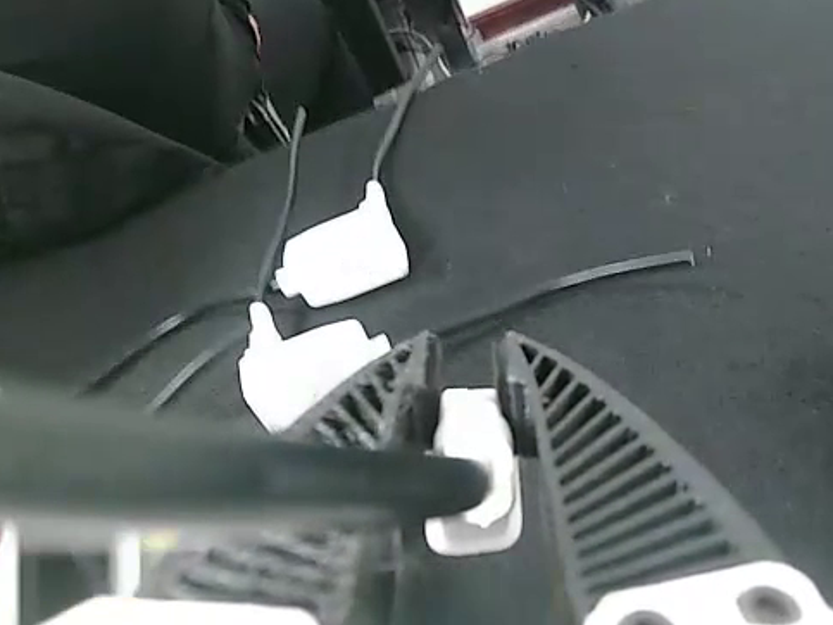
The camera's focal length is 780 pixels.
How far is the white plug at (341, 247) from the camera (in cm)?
33.9
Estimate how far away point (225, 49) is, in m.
0.52
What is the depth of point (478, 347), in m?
0.31
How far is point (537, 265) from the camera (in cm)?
33.2
